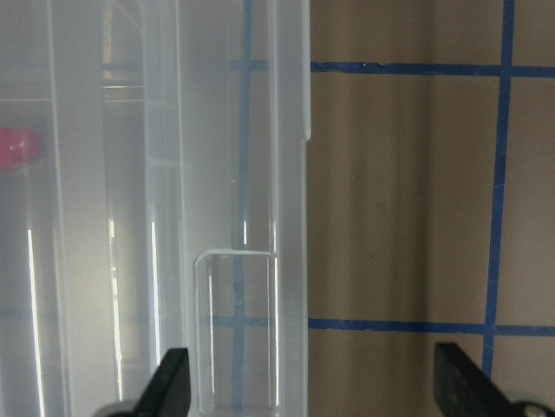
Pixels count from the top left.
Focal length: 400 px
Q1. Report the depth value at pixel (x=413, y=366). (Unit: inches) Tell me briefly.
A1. I'd say 15.3 in.

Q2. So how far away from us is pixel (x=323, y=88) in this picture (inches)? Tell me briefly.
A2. It's roughly 14.5 in from the lens.

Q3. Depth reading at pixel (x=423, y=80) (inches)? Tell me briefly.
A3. About 14.4 in.

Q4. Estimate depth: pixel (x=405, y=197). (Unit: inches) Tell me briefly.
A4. 14.8 in, roughly.

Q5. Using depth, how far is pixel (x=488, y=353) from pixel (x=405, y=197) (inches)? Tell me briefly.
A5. approx 6.7 in

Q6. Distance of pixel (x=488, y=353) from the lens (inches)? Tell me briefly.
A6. Somewhere near 15.2 in.

